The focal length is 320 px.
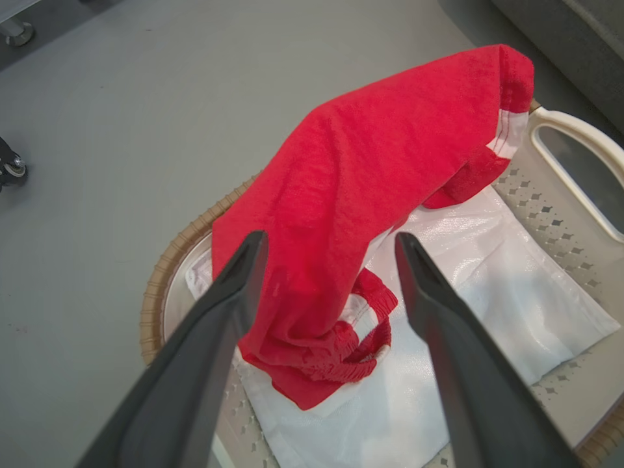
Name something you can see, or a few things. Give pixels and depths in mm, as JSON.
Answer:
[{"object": "basket", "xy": [621, 169], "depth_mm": 171}, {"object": "hanging red fabric", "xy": [374, 163], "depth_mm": 176}]

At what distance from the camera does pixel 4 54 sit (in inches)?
15.73

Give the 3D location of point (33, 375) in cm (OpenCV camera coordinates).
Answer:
(-28.1, 14.3, 31.6)

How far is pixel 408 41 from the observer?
0.39 meters

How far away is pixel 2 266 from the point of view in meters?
0.34

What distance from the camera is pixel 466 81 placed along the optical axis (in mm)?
190

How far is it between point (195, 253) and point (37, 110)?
365mm

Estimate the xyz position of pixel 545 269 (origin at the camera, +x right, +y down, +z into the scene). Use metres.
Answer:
(0.187, 0.028, 0.243)

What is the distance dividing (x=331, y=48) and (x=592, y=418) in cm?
43.4

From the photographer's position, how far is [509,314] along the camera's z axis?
24.2cm

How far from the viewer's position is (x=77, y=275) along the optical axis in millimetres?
337

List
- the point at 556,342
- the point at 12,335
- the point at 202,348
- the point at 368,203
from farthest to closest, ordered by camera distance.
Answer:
the point at 12,335, the point at 556,342, the point at 368,203, the point at 202,348

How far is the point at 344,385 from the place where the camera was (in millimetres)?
245

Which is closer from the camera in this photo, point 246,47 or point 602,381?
point 602,381

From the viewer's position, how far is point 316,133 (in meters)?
0.18

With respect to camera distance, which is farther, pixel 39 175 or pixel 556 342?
pixel 39 175

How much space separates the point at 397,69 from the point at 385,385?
14.11 inches

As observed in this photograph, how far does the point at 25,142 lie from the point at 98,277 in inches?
7.91
